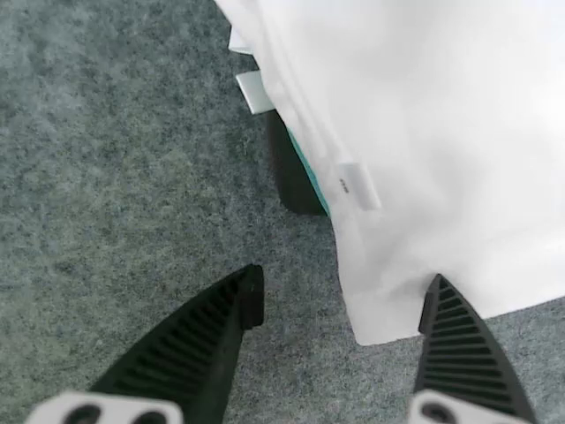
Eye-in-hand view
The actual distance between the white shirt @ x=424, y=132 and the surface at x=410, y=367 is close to 12.7 centimeters.
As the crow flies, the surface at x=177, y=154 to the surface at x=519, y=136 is 12.3 centimeters.
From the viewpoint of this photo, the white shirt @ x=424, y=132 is 12.1 centimeters away.
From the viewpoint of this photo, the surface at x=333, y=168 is 12.8 centimeters away.
